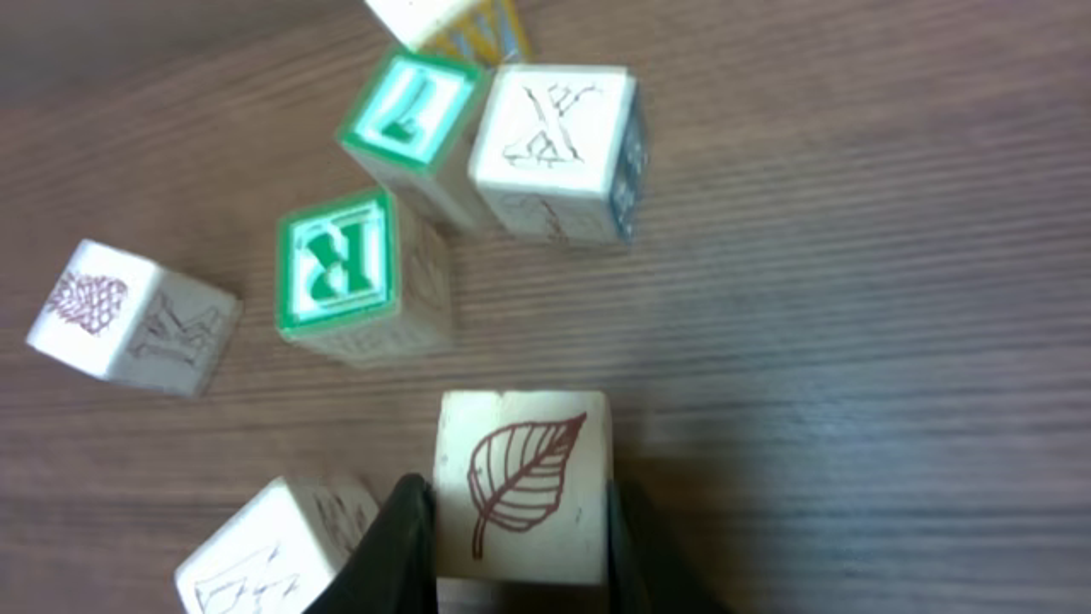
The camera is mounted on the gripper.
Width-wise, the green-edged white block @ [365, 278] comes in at 4cm.
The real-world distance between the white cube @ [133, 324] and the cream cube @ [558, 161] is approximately 11cm.
